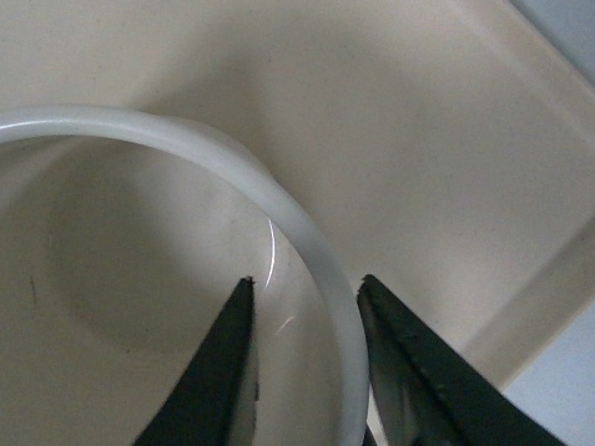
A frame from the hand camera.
[request] State the distance between the gripper fingertips and the mug at column 95, row 282.
A) 3.2 inches
B) 1.8 inches
[reply] A
[request] relative position of the plate at column 444, row 94 wrt fingertips in gripper coords
A) 2.3 inches to the left, then 0.4 inches up, then 3.2 inches forward
B) 2.3 inches to the right, then 0.4 inches up, then 3.2 inches forward
[reply] B
